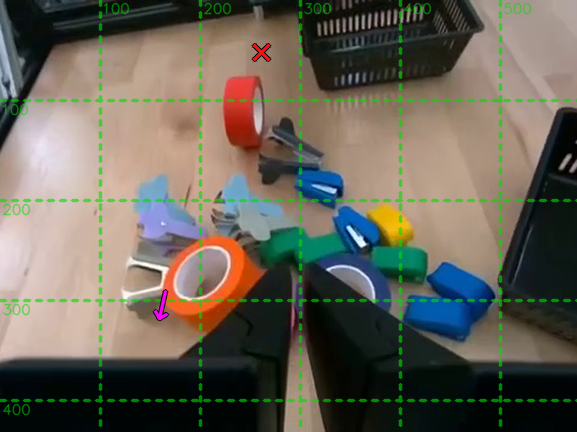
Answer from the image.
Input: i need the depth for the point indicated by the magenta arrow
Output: roughly 0.282 m
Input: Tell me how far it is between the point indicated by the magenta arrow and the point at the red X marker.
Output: roughly 0.320 m
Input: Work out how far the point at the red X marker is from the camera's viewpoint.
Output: roughly 0.449 m
